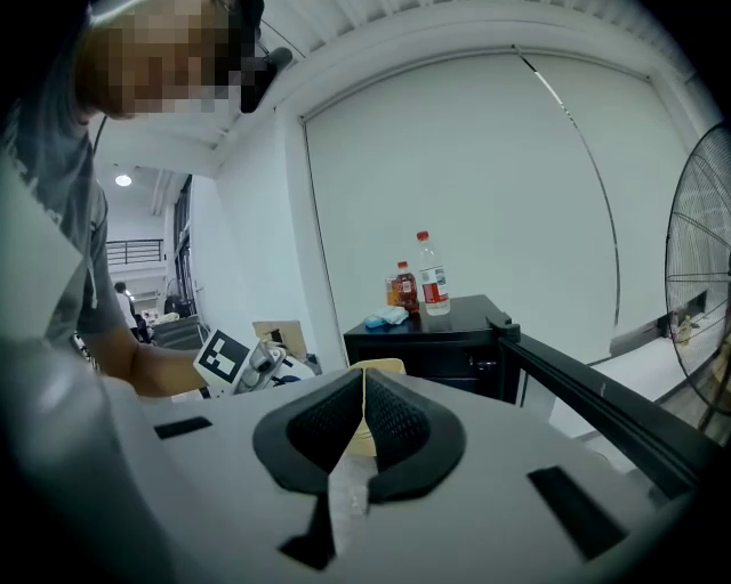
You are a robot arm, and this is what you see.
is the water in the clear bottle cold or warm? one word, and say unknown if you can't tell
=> unknown
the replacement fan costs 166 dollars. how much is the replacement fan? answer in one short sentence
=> the replacement fan costs 166 dollars.
camera to the point at (366, 243) distance pls
No need to be exact.
=> Relative to the camera, the point at (366, 243) sits at a depth of 93 cm.
Which of the two, the point at (276, 209) or the spot at (441, 342), is further from the camera?
=> Checking the point at (276, 209) against the spot at (441, 342), the farther from the camera turns out to be the point at (276, 209).
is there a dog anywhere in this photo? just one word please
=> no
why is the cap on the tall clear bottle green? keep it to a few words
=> it's actually red, not green
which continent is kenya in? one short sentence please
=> kenya is in africa.
